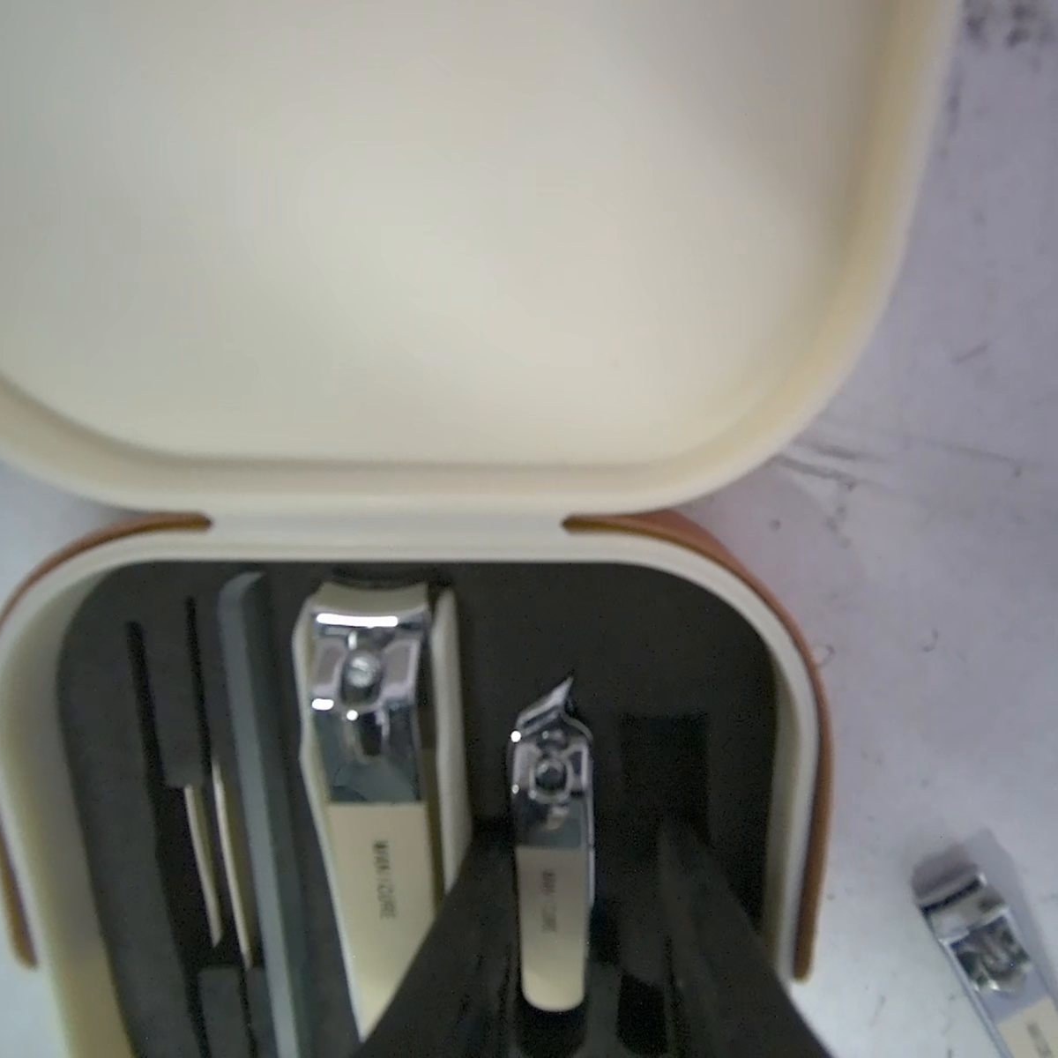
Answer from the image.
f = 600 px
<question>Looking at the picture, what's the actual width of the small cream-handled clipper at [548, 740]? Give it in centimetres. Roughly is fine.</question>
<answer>Looks like 1 centimetre.</answer>
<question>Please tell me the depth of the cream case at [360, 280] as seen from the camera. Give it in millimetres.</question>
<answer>About 61 millimetres from the camera.</answer>
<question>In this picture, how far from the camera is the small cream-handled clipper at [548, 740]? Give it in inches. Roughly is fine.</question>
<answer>3 inches from the camera.</answer>
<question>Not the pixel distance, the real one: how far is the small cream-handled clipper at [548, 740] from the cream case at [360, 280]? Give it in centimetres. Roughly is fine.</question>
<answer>Around 6 centimetres, point to point.</answer>
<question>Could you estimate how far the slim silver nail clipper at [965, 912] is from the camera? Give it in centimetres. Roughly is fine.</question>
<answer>Around 10 centimetres.</answer>
